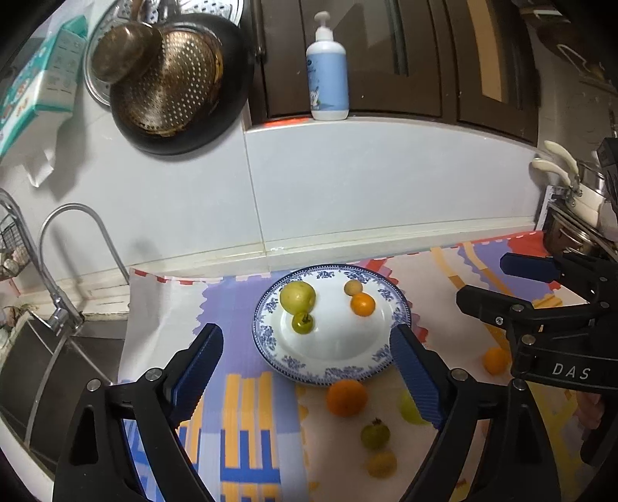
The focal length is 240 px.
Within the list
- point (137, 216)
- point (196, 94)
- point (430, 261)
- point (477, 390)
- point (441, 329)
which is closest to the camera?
point (477, 390)

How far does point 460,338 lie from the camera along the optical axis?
0.862 feet

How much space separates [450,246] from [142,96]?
58.5 cm

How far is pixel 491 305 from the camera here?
0.100 meters

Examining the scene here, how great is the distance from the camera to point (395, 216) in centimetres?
39.5

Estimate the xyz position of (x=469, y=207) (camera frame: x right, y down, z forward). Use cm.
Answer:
(33.6, -11.3, 39.5)

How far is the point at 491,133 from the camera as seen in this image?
34.7cm

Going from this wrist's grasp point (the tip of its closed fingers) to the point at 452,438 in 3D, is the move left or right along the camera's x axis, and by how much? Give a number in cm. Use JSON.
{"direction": "right", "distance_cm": 3.9}

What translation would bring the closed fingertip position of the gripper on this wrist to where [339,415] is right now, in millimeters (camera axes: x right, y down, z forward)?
(33, 116, 67)

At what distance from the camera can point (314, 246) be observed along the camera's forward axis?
404mm

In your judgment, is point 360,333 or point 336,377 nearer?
point 336,377

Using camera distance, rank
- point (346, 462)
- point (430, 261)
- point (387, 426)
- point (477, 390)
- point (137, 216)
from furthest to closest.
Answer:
point (430, 261) > point (137, 216) > point (387, 426) > point (346, 462) > point (477, 390)

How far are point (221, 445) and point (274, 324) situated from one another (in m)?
0.178

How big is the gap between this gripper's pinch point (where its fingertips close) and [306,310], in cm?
18.4

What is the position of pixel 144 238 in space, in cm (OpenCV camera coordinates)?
(-29.6, -4.3, 36.1)

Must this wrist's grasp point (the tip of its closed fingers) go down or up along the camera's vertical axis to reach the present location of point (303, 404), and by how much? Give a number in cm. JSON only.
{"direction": "down", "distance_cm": 11.9}

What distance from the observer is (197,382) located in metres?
0.077

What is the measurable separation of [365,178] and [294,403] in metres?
0.329

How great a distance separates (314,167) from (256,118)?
0.135 meters

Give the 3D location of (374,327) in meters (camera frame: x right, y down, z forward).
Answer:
(0.091, 0.087, 0.300)

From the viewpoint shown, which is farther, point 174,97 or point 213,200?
point 213,200

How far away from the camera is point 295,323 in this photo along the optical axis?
0.965 ft

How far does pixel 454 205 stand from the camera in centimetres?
39.0

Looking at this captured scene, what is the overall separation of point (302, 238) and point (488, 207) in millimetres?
414

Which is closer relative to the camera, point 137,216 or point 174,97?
point 174,97

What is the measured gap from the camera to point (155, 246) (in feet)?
1.226

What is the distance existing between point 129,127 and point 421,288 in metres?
0.507
